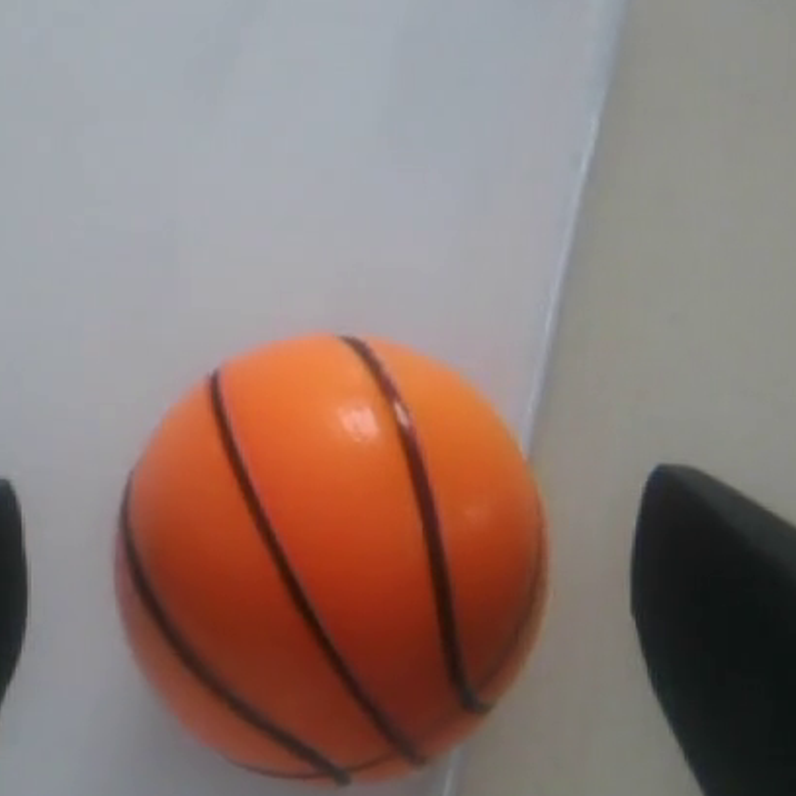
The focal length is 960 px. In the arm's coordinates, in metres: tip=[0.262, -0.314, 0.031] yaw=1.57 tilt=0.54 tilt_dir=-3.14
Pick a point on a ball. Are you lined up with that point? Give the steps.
Ball: pixel (329, 558)
Where the gripper would land: (344, 584)
Offset right in the image ≈ -0.002 m
Offset up in the image ≈ 0.004 m
Image right, in the arm's axes = (cos(yaw), sin(yaw)) = (cos(1.57), sin(1.57)) = (0.001, 1.000)
Image up, in the arm's axes = (-sin(yaw), cos(yaw)) = (-1.000, 0.001)
Move = offset right × image right + offset up × image up = -0.002 × (0.001, 1.000) + 0.004 × (-1.000, 0.001) = (-0.004, -0.002) m
New position = tip + move = (0.262, -0.314) + (-0.004, -0.002) = (0.258, -0.316) m
Distance to move = √((-0.004)² + (-0.002)²) = 0.004 m
Lined up (within 0.02 m)? 0.004 < 0.02, so yes
